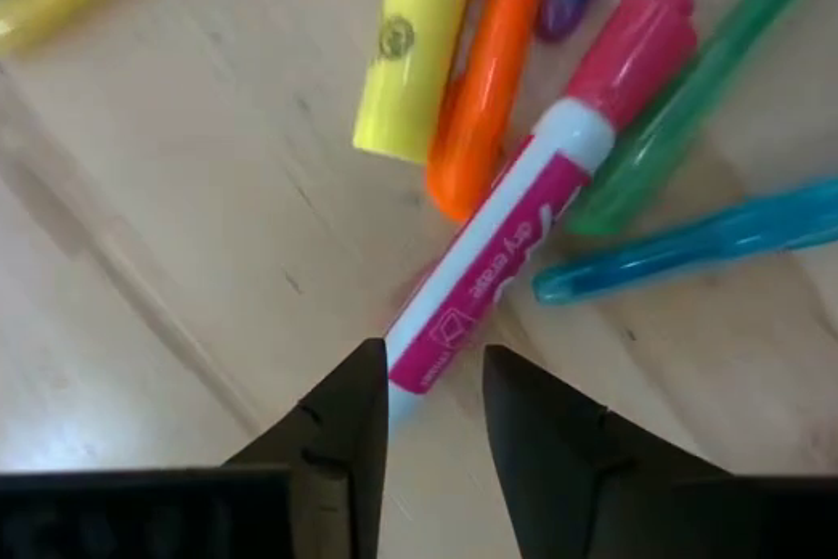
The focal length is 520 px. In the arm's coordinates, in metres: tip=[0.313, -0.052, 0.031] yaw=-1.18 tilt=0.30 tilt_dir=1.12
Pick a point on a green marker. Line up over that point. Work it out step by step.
Green marker: at (687, 111)
Where the gripper would land: (448, 348)
Offset right in the picture ≈ 0.052 m
Offset up in the picture ≈ 0.053 m
Picture right, in the arm's axes = (cos(yaw), sin(yaw)) = (cos(-1.18), sin(-1.18)) = (0.381, -0.925)
Picture up, in the arm's axes = (-sin(yaw), cos(yaw)) = (0.925, 0.381)
Move = offset right * picture right + offset up * picture up = 0.052 * (0.381, -0.925) + 0.053 * (0.925, 0.381) = (0.069, -0.028) m
Target = tip + move = (0.313, -0.052) + (0.069, -0.028) = (0.382, -0.080) m
Length of the move = sqrt(0.069^2 + (-0.028)^2) = 0.074 m
Lined up to begin with (within 0.02 m)? 0.074 >= 0.02, so no
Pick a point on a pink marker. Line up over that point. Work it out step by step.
Pink marker: at (517, 238)
Where the gripper would land: (448, 348)
Offset right in the picture ≈ 0.016 m
Offset up in the picture ≈ 0.025 m
Picture right, in the arm's axes = (cos(yaw), sin(yaw)) = (cos(-1.18), sin(-1.18)) = (0.381, -0.925)
Picture up, in the arm's axes = (-sin(yaw), cos(yaw)) = (0.925, 0.381)
Move = offset right * picture right + offset up * picture up = 0.016 * (0.381, -0.925) + 0.025 * (0.925, 0.381) = (0.029, -0.005) m
Target = tip + move = (0.313, -0.052) + (0.029, -0.005) = (0.342, -0.057) m
Length of the move = sqrt(0.029^2 + (-0.005)^2) = 0.029 m
Lined up to begin with (within 0.02 m)? 0.029 >= 0.02, so no
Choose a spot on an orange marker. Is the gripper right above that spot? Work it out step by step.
Orange marker: at (485, 93)
Where the gripper would land: (448, 348)
Offset right in the picture ≈ 0.008 m
Offset up in the picture ≈ 0.058 m
Picture right, in the arm's axes = (cos(yaw), sin(yaw)) = (cos(-1.18), sin(-1.18)) = (0.381, -0.925)
Picture up, in the arm's axes = (-sin(yaw), cos(yaw)) = (0.925, 0.381)
Move = offset right * picture right + offset up * picture up = 0.008 * (0.381, -0.925) + 0.058 * (0.925, 0.381) = (0.057, 0.015) m
Target = tip + move = (0.313, -0.052) + (0.057, 0.015) = (0.370, -0.037) m
Length of the move = sqrt(0.057^2 + 0.015^2) = 0.059 m
Lined up (within 0.02 m)? 0.059 >= 0.02, so no
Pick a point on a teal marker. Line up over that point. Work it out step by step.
Teal marker: at (726, 235)
Where the gripper would land: (448, 348)
Offset right in the picture ≈ 0.063 m
Offset up in the picture ≈ 0.026 m
Picture right, in the arm's axes = (cos(yaw), sin(yaw)) = (cos(-1.18), sin(-1.18)) = (0.381, -0.925)
Picture up, in the arm's axes = (-sin(yaw), cos(yaw)) = (0.925, 0.381)
Move = offset right * picture right + offset up * picture up = 0.063 * (0.381, -0.925) + 0.026 * (0.925, 0.381) = (0.048, -0.048) m
Target = tip + move = (0.313, -0.052) + (0.048, -0.048) = (0.361, -0.100) m
Length of the move = sqrt(0.048^2 + (-0.048)^2) = 0.068 m
Lined up to begin with (within 0.02 m)? 0.068 >= 0.02, so no
